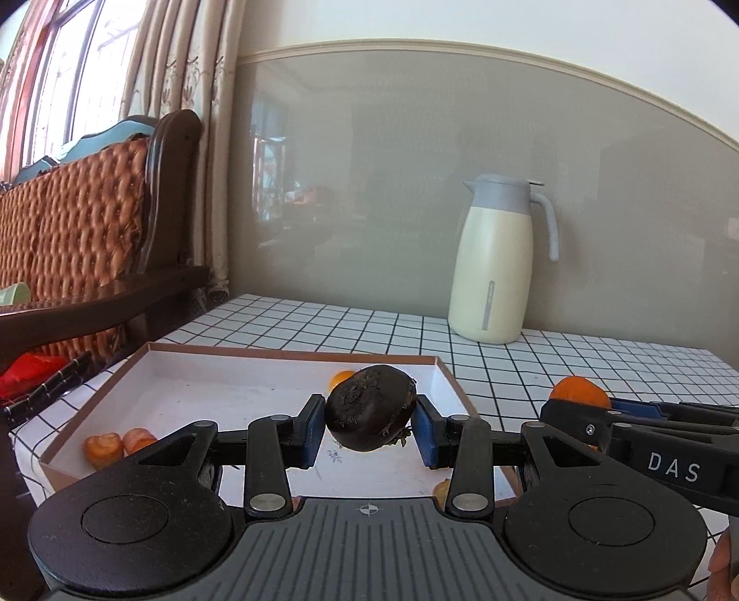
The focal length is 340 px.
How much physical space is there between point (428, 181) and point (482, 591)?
657 millimetres

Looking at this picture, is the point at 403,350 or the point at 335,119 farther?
the point at 335,119

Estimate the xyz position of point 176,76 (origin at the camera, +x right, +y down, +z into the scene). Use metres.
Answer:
(-0.435, -0.544, 0.541)

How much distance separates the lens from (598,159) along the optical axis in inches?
20.87

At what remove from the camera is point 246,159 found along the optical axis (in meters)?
0.658

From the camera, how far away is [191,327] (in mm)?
509

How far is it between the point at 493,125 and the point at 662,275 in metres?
0.493

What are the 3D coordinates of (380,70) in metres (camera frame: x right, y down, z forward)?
(0.020, -0.497, 0.562)

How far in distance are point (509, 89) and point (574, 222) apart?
11.57 inches

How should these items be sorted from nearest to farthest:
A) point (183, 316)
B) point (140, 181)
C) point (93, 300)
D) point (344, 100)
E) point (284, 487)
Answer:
point (284, 487) < point (93, 300) < point (140, 181) < point (344, 100) < point (183, 316)

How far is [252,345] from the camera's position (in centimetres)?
47.0

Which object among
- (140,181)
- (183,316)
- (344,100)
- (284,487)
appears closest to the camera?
(284,487)

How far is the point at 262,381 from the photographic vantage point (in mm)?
358

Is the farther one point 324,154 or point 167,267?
point 324,154

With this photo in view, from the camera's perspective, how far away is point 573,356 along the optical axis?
50.9 cm

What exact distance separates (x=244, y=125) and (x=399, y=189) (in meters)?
0.376

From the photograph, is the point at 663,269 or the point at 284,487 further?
the point at 663,269

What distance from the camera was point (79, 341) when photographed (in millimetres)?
536

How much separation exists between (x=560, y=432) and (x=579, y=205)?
0.653m

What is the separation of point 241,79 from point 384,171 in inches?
16.09

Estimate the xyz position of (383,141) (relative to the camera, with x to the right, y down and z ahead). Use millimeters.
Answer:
(26, -343, 605)

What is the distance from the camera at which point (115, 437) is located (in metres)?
0.209

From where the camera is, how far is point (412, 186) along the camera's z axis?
0.622 meters
